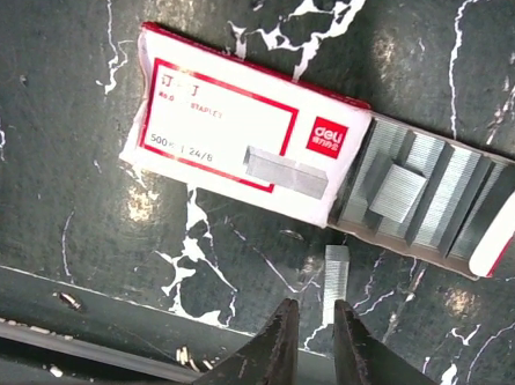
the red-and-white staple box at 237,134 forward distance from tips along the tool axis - 3 cm
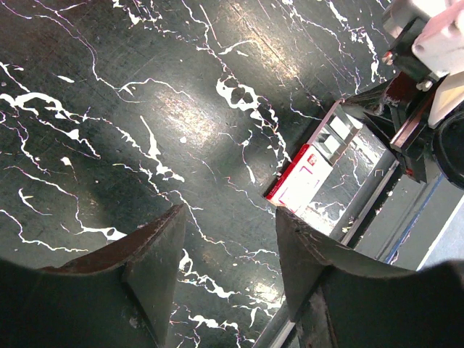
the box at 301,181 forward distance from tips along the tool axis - 10 cm
